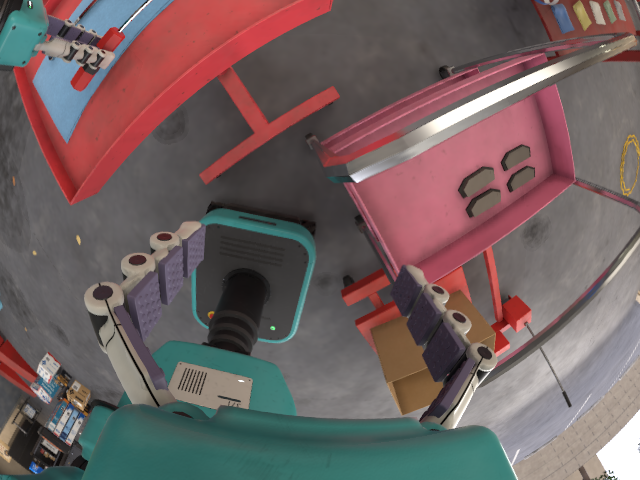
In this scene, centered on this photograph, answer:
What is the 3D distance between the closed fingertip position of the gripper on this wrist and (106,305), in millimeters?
105

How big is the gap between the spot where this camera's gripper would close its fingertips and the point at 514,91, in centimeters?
23.1

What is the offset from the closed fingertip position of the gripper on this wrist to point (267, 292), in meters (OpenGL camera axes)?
(-0.194, -0.191, -0.838)

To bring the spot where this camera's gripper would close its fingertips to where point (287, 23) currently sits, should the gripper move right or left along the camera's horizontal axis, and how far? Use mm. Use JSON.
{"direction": "left", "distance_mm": 35}

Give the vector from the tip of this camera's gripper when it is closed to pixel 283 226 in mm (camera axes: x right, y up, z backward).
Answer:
(-121, 61, -781)

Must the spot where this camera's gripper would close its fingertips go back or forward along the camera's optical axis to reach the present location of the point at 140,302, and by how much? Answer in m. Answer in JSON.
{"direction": "back", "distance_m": 0.076}

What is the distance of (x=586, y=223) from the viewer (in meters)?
1.251

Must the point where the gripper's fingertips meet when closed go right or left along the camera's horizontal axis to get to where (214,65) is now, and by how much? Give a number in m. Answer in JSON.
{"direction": "left", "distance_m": 0.133}

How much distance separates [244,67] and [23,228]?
195.5 cm

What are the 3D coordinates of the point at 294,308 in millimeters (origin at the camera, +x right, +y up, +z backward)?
(-103, -277, -1032)

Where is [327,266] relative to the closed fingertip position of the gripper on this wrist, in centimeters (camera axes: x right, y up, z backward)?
(4.5, -11.3, -108.8)

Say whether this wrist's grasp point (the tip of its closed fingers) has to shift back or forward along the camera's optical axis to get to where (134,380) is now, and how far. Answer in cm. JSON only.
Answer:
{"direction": "back", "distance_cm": 10.0}

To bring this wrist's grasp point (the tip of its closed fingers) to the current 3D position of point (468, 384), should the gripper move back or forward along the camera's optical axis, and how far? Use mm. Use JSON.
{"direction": "back", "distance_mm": 79}

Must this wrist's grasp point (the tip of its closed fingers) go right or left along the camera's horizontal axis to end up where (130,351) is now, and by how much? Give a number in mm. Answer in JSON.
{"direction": "left", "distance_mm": 41}

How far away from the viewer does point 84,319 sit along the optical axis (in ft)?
4.360

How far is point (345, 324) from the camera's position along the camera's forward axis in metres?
1.391

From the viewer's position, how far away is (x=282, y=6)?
0.807 ft

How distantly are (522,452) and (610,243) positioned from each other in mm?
8288

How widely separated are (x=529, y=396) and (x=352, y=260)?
3494mm

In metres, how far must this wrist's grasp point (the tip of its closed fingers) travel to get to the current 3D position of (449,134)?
0.150
